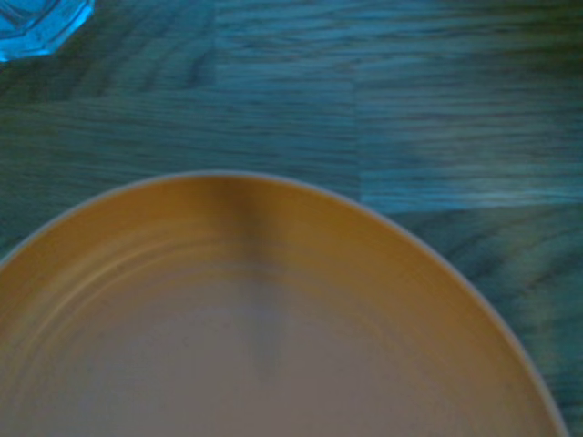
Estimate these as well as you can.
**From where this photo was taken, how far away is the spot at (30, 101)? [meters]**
0.199 m or so.

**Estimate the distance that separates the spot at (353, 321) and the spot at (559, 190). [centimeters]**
About 7.1 cm apart.

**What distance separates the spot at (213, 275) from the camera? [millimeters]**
It's 173 mm away.

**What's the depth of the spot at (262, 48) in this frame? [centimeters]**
About 18.6 cm from the camera.

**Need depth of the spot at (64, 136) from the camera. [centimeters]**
It's about 19.5 cm away.

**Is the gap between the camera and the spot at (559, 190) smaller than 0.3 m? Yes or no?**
yes

